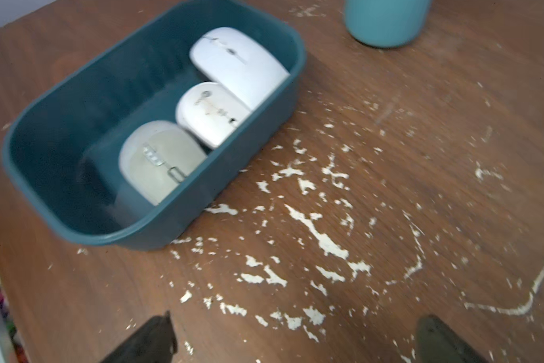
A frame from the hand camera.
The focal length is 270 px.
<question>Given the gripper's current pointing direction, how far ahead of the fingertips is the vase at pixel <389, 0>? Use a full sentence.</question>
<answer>The forward distance from the fingertips along the gripper's axis to the vase at pixel <389, 0> is 10.2 inches.</answer>
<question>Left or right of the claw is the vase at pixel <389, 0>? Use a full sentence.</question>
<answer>To line up with the vase at pixel <389, 0>, the gripper must shift right.</answer>
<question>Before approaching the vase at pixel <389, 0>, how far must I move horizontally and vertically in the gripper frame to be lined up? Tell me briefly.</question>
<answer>The gripper should go 3.9 inches right and 4.8 inches up.</answer>
